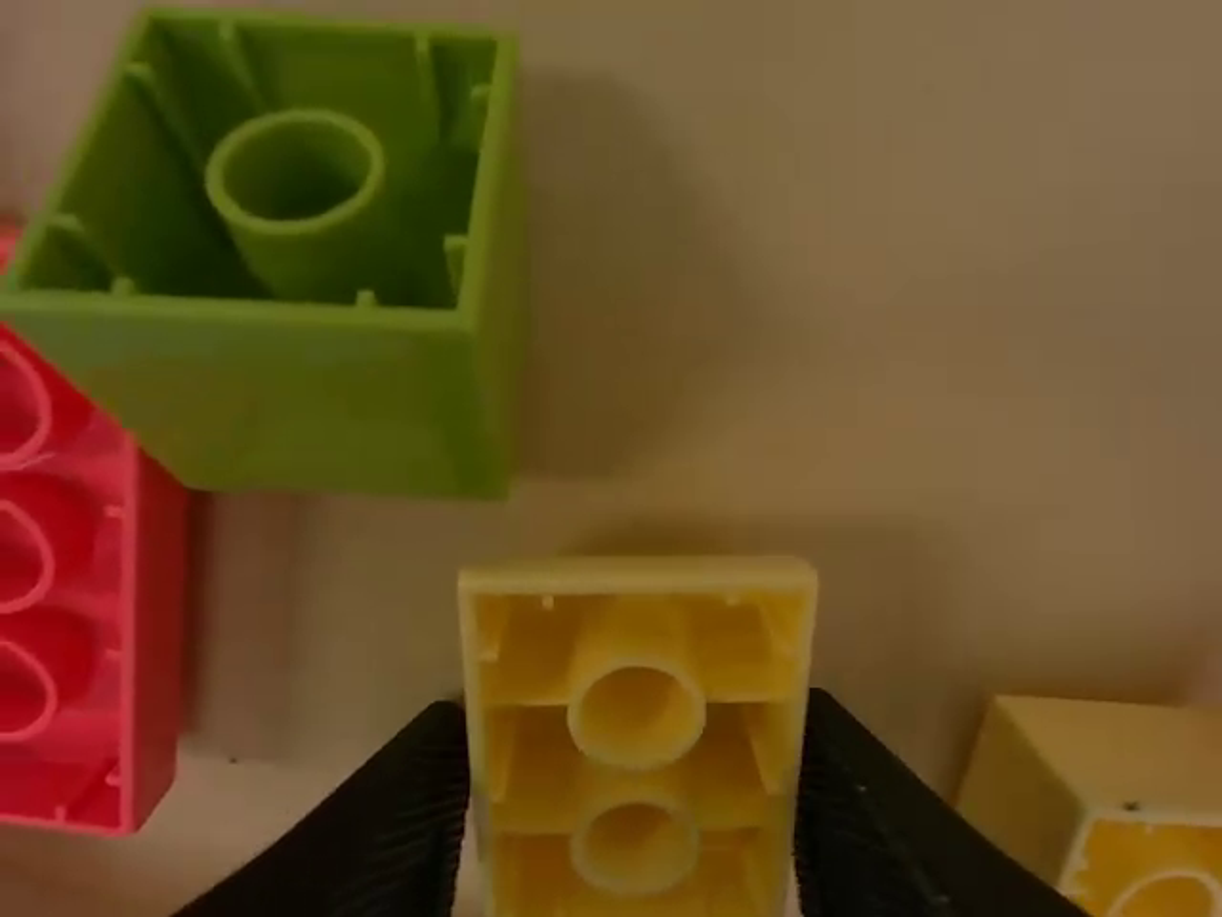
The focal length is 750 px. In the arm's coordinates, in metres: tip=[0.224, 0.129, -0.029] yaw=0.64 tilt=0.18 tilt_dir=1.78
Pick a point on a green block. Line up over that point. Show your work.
Green block: pixel (346, 383)
Where the gripper would land: (631, 736)
Gap right in the image ~ -0.023 m
Gap up in the image ~ 0.051 m
Image right, in the arm's axes = (cos(yaw), sin(yaw)) = (cos(0.64), sin(0.64)) = (0.802, 0.597)
Image up, in the arm's axes = (-sin(yaw), cos(yaw)) = (-0.597, 0.802)
Move = gap right * image right + gap up * image up = -0.023 * (0.802, 0.597) + 0.051 * (-0.597, 0.802) = (-0.049, 0.027) m
Goal = tip + move = (0.224, 0.129) + (-0.049, 0.027) = (0.175, 0.156) m
Length of the move = sqrt((-0.049)**2 + 0.027**2) = 0.056 m
Already lined up (within 0.02 m)? 0.056 >= 0.02, so no
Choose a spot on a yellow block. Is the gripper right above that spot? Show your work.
Yellow block: pixel (634, 711)
Where the gripper would land: (631, 736)
Gap right in the image ~ 0.000 m
Gap up in the image ~ 0.013 m
Image right, in the arm's axes = (cos(yaw), sin(yaw)) = (cos(0.64), sin(0.64)) = (0.802, 0.597)
Image up, in the arm's axes = (-sin(yaw), cos(yaw)) = (-0.597, 0.802)
Move = gap right * image right + gap up * image up = 0.000 * (0.802, 0.597) + 0.013 * (-0.597, 0.802) = (-0.008, 0.010) m
Goal = tip + move = (0.224, 0.129) + (-0.008, 0.010) = (0.216, 0.139) m
Length of the move = sqrt((-0.008)**2 + 0.010**2) = 0.013 m
Lined up (within 0.02 m)? 0.013 < 0.02, so yes
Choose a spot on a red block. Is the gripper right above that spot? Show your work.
Red block: pixel (142, 631)
Where the gripper would land: (631, 736)
Gap right in the image ~ -0.053 m
Gap up in the image ~ 0.021 m
Image right, in the arm's axes = (cos(yaw), sin(yaw)) = (cos(0.64), sin(0.64)) = (0.802, 0.597)
Image up, in the arm's axes = (-sin(yaw), cos(yaw)) = (-0.597, 0.802)
Move = gap right * image right + gap up * image up = -0.053 * (0.802, 0.597) + 0.021 * (-0.597, 0.802) = (-0.055, -0.015) m
Goal = tip + move = (0.224, 0.129) + (-0.055, -0.015) = (0.169, 0.114) m
Length of the move = sqrt((-0.055)**2 + (-0.015)**2) = 0.057 m
Lined up (within 0.02 m)? 0.057 >= 0.02, so no
